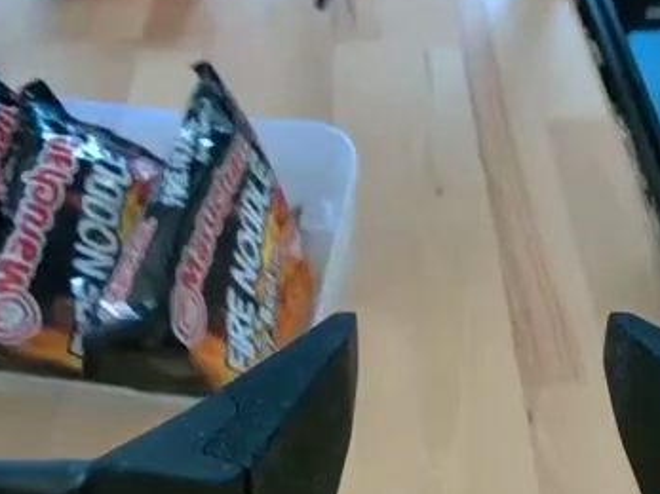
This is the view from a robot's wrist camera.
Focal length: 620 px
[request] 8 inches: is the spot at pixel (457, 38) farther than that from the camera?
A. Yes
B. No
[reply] A
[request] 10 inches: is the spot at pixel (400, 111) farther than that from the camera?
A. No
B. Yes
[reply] B
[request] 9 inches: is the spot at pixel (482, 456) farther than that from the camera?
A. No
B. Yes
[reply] B
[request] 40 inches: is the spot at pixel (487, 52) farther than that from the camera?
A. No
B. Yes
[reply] A
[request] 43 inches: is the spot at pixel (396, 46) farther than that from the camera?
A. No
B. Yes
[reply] A
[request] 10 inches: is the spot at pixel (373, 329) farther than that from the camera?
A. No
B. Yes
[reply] B
